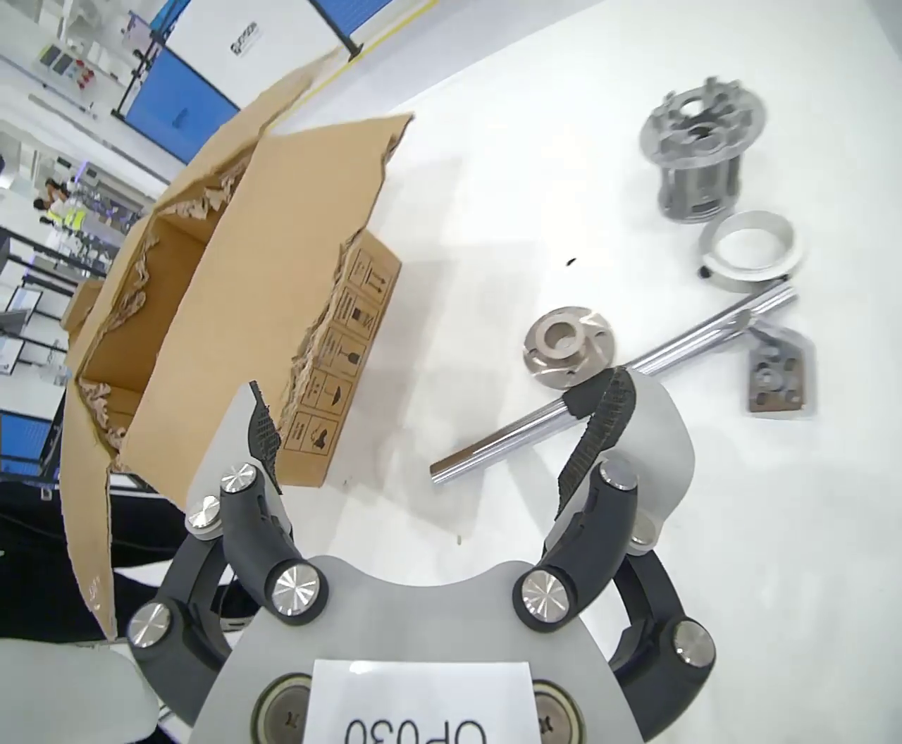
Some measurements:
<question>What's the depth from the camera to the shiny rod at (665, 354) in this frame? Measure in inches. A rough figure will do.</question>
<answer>I'd estimate 7in.</answer>
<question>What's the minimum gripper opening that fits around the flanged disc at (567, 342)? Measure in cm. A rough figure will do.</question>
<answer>6cm wide.</answer>
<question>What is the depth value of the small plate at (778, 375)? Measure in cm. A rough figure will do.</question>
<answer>The camera is 15cm from the small plate at (778, 375).</answer>
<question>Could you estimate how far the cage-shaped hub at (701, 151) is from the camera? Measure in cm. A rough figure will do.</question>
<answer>Around 16cm.</answer>
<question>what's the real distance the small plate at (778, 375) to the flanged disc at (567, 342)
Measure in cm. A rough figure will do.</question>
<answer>About 11cm.</answer>
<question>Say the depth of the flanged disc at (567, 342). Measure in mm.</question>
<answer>Close to 213mm.</answer>
